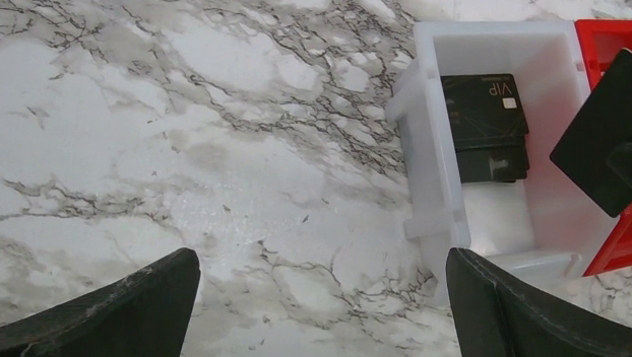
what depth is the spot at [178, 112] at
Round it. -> ~32 cm
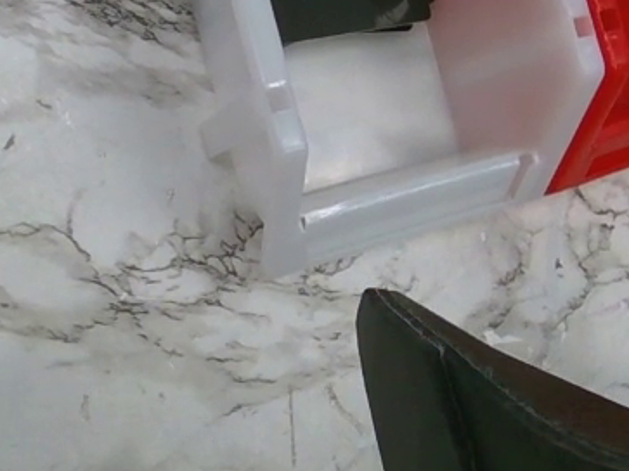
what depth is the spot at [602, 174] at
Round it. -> ~32 cm
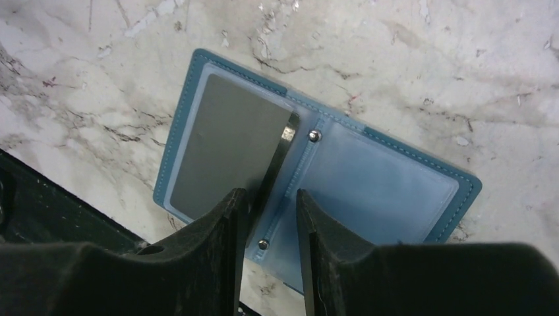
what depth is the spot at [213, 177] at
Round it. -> ~17 cm
